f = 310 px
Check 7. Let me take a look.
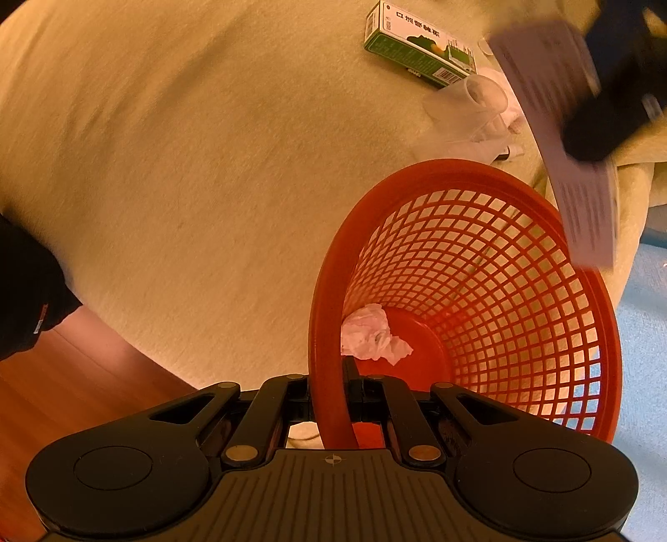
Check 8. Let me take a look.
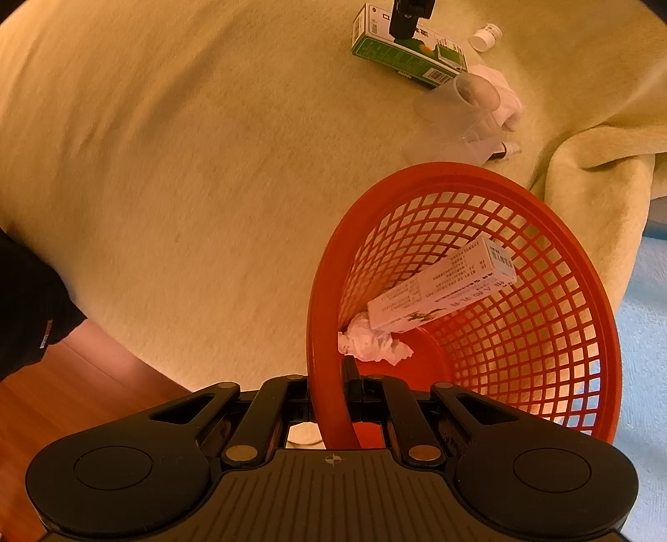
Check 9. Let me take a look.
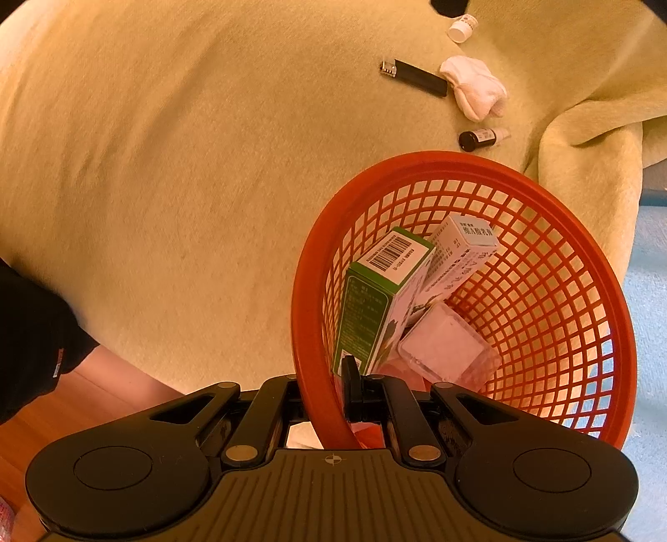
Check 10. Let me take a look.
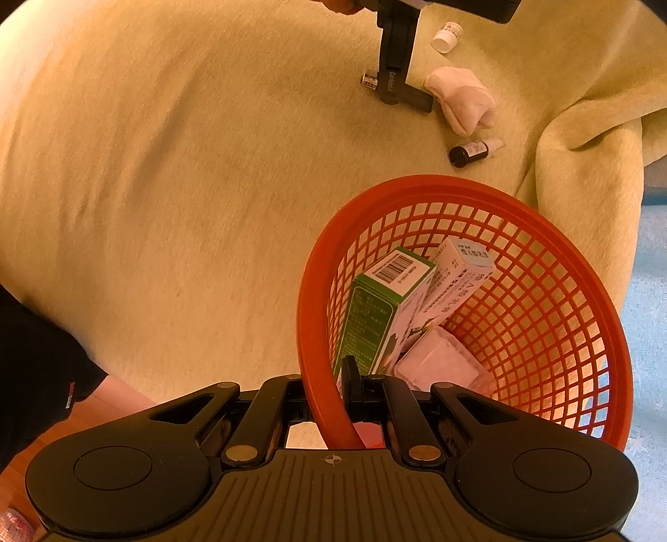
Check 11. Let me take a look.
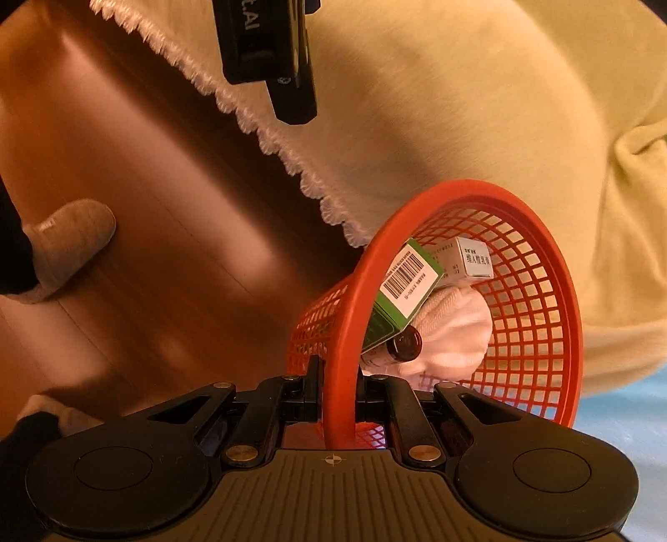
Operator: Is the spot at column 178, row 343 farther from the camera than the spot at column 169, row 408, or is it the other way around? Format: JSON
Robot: {"result": "spot at column 178, row 343"}
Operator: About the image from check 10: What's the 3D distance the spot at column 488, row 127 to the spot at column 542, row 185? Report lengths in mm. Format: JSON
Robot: {"result_mm": 83}
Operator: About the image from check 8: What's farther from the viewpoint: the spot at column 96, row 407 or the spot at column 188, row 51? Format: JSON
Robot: {"result": "spot at column 96, row 407"}
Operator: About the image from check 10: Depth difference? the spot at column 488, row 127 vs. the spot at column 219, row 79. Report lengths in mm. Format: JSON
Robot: {"result_mm": 44}
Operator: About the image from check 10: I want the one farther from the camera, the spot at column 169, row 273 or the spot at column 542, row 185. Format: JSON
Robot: {"result": "spot at column 542, row 185"}
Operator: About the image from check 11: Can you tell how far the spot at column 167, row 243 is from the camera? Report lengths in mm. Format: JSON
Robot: {"result_mm": 537}
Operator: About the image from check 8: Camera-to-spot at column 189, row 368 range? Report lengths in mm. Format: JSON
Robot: {"result_mm": 254}
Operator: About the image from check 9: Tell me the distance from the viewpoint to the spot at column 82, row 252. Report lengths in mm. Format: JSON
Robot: {"result_mm": 207}
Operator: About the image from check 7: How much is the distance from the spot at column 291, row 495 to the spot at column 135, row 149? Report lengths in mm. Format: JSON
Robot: {"result_mm": 263}
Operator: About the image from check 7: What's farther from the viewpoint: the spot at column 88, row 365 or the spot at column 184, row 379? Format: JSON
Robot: {"result": "spot at column 88, row 365"}
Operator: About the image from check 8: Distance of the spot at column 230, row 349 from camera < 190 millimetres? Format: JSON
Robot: {"result": false}
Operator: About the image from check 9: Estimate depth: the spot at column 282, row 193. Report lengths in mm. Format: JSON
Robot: {"result_mm": 257}
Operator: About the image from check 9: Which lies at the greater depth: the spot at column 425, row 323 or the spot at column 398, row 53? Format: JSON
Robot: {"result": "spot at column 398, row 53"}
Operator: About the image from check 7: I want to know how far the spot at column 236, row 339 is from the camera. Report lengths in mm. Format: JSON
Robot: {"result_mm": 260}
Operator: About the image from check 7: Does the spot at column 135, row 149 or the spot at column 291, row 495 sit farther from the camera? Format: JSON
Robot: {"result": "spot at column 135, row 149"}
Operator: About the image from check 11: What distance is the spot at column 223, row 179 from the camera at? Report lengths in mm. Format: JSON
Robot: {"result_mm": 571}
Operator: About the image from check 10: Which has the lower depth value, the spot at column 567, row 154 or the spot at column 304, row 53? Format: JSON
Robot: {"result": "spot at column 304, row 53"}
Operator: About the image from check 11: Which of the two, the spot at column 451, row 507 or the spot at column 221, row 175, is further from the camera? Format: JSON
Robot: {"result": "spot at column 221, row 175"}
